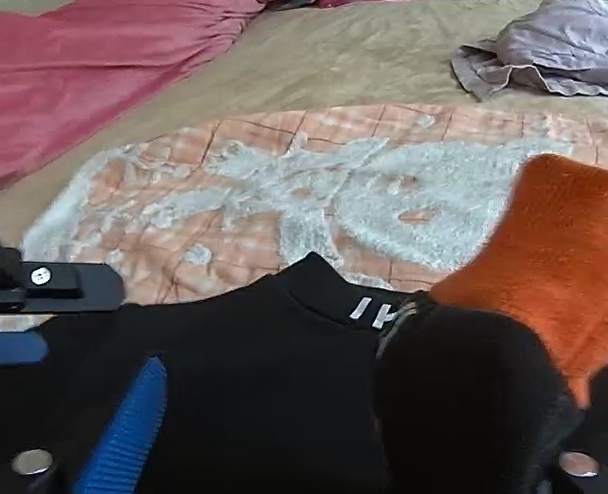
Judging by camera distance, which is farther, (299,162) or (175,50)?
(175,50)

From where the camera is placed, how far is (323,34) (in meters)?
1.05

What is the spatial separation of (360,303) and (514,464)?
198 mm

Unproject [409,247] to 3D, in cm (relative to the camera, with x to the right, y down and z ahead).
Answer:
(7.3, 0.0, 33.4)

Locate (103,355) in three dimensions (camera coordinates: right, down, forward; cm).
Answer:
(-11.7, 6.4, 26.5)

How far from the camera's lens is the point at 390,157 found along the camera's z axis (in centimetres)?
45.1

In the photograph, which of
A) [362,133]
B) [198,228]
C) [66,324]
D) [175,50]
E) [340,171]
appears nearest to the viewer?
[66,324]

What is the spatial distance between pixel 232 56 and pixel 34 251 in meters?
0.76

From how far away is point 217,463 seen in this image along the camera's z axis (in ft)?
0.67

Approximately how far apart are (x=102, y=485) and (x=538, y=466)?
7.8 cm

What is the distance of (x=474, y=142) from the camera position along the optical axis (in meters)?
0.45

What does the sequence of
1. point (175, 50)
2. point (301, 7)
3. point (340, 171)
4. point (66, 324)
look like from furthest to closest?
point (301, 7), point (175, 50), point (340, 171), point (66, 324)

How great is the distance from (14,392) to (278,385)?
0.538ft

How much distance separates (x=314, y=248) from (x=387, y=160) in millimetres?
140

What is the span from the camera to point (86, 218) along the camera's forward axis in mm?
455

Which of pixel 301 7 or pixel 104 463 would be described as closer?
pixel 104 463

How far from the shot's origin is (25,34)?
681mm

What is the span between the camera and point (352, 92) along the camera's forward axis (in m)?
0.66

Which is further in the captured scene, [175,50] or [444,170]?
[175,50]

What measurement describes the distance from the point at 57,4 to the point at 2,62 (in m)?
2.13

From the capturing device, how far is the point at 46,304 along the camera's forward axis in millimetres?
145

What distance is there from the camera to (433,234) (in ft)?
1.12

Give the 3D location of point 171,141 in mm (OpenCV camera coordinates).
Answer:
(-143, -114, 508)
